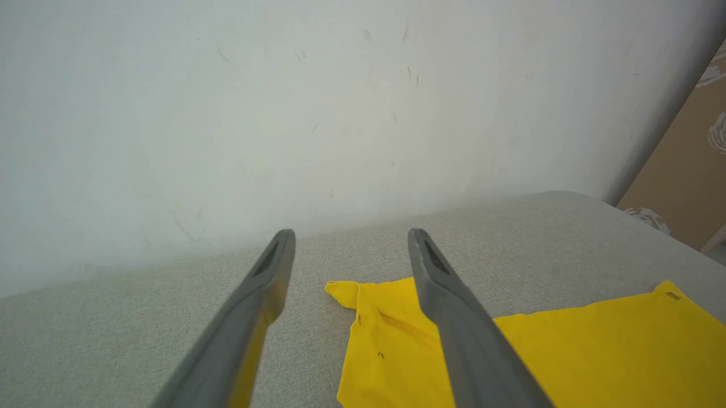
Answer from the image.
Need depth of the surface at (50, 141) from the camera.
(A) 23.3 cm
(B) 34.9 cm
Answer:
B
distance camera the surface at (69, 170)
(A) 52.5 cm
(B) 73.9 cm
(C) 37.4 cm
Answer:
C
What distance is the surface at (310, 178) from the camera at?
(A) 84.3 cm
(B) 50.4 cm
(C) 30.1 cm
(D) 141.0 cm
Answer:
B
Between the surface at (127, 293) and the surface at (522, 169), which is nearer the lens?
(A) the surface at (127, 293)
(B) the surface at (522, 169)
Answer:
A
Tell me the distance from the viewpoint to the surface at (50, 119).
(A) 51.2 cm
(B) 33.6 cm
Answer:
B
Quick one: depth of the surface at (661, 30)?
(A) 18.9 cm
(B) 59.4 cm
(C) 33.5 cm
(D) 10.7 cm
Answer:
B
